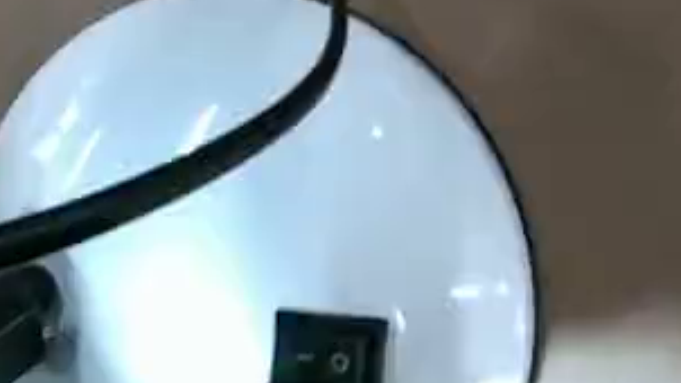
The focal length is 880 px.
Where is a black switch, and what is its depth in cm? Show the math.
Pixel: (334, 359)
Opposite edges: (274, 349), (388, 358)
Size in the image = √((388 - 274)² + (358 - 349)²) = 114 px
True size ≈ 2.4 cm
Distance = focal length · true size / size in the image = 880 · 2.4 / 114 = 18.5 cm
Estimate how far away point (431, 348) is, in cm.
17.6
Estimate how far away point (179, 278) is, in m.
0.193
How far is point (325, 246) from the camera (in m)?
0.182
